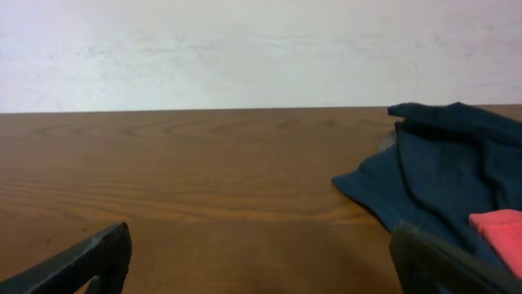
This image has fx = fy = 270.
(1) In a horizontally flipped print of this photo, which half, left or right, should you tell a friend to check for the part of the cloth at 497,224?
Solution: left
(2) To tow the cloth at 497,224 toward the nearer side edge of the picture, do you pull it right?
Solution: yes
